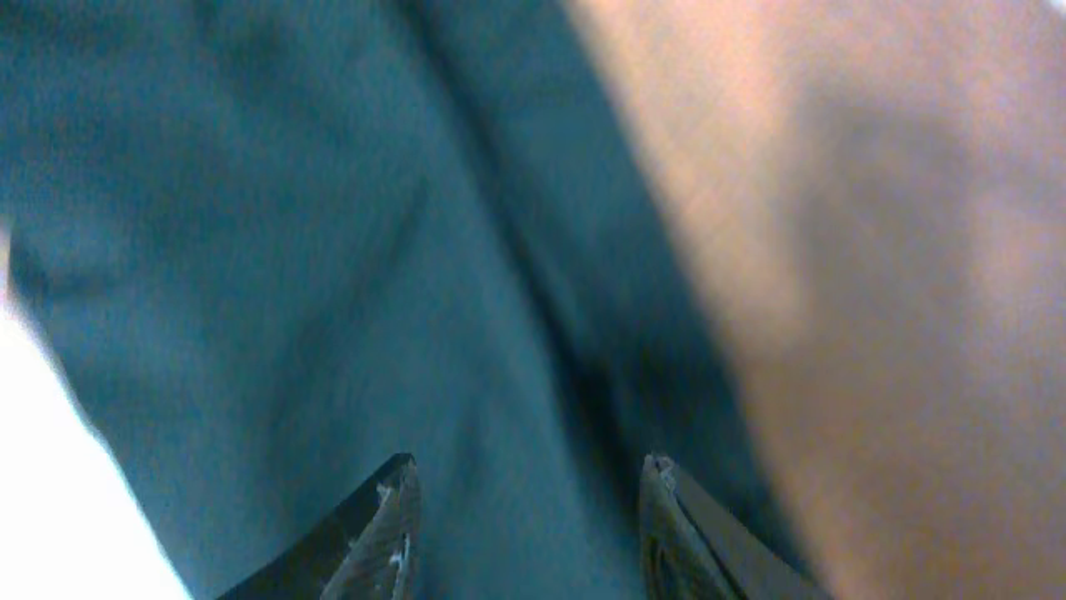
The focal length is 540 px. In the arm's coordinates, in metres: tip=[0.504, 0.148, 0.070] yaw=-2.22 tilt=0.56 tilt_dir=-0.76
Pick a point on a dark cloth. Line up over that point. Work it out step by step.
Dark cloth: at (342, 260)
Where the gripper would land: (511, 438)
Gap right in the image ~ -0.055 m
Gap up in the image ~ 0.055 m
Image right, in the arm's axes = (cos(yaw), sin(yaw)) = (cos(-2.22), sin(-2.22)) = (-0.605, -0.797)
Image up, in the arm's axes = (-sin(yaw), cos(yaw)) = (0.797, -0.605)
Move = gap right * image right + gap up * image up = -0.055 * (-0.605, -0.797) + 0.055 * (0.797, -0.605) = (0.077, 0.011) m
Target = tip + move = (0.504, 0.148) + (0.077, 0.011) = (0.581, 0.159) m
Distance to move = sqrt(0.077**2 + 0.011**2) = 0.078 m
Lined up to begin with (within 0.02 m)? 0.078 >= 0.02, so no
